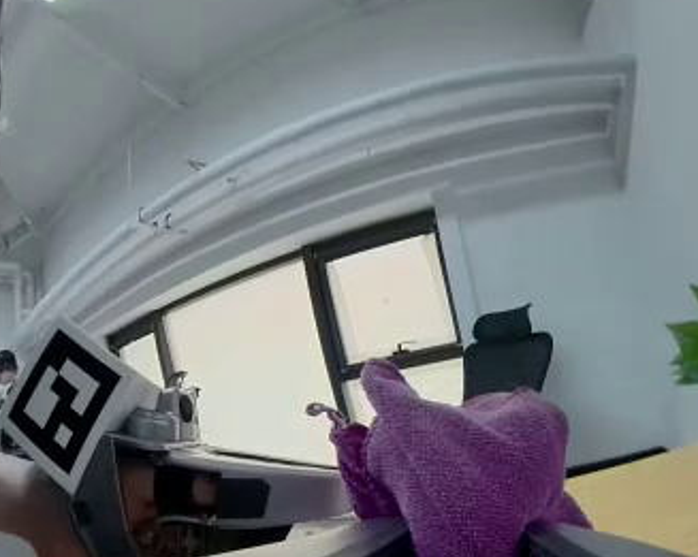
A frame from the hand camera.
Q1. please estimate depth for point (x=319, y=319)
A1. 91.3 inches.

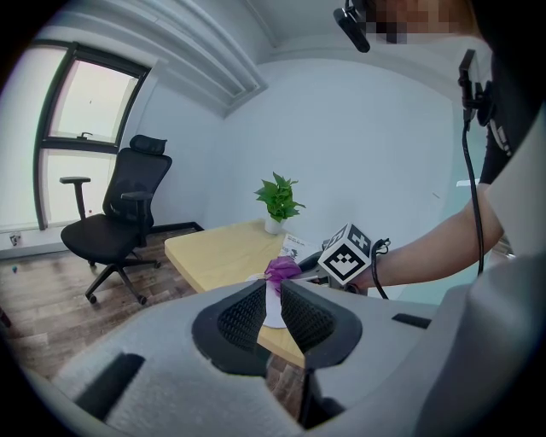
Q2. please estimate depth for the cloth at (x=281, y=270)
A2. 11.5 inches.

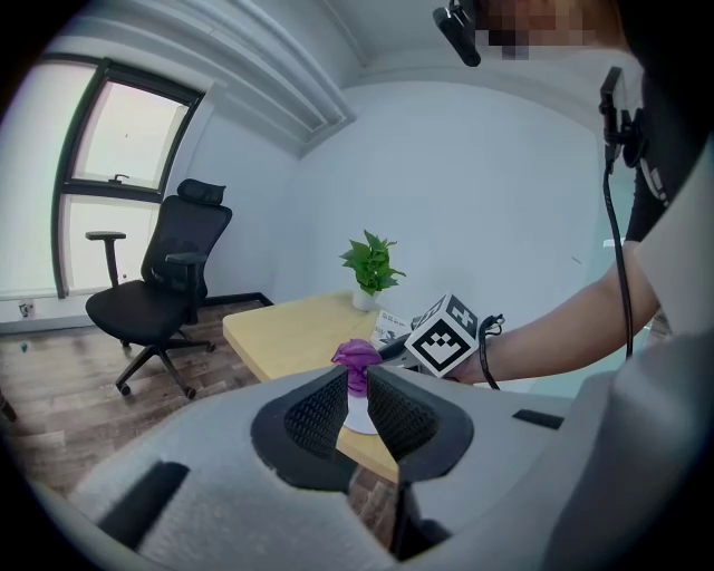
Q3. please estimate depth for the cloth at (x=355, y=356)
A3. 10.8 inches.

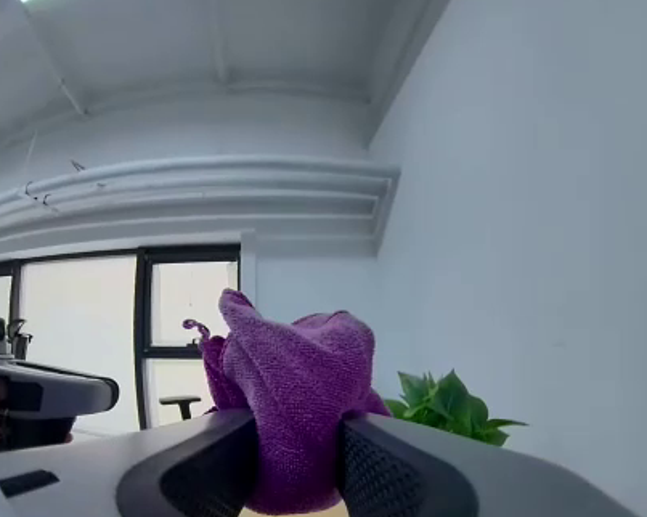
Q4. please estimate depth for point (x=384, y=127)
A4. 69.2 inches.

